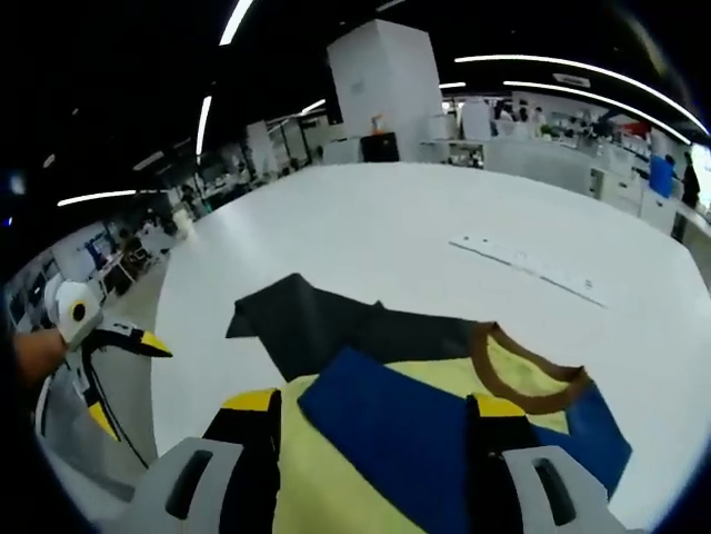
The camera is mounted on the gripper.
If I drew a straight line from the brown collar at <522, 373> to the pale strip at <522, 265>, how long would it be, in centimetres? Approx. 19.3cm.
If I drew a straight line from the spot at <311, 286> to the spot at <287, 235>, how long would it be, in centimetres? Approx. 27.5cm.
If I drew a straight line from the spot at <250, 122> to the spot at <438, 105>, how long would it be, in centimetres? Approx. 414.3cm.
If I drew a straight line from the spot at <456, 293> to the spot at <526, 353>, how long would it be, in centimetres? Approx. 12.4cm.
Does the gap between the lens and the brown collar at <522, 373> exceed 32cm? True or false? False.
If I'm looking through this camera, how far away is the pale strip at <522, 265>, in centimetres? Approx. 30.4cm.
